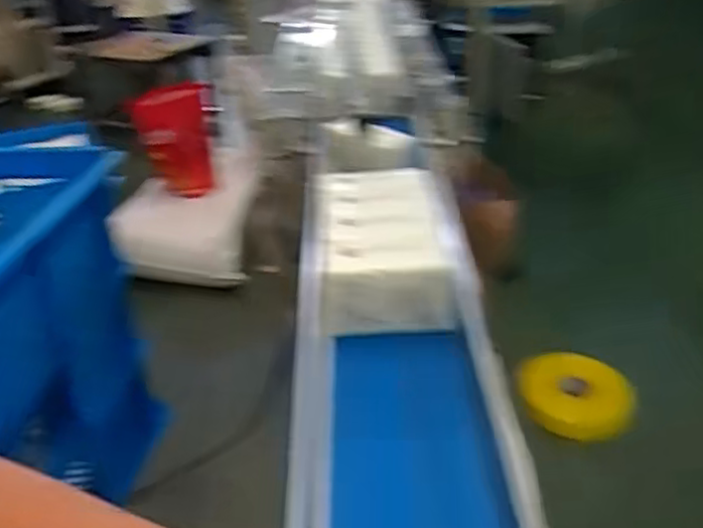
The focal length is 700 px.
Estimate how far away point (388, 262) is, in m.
0.86
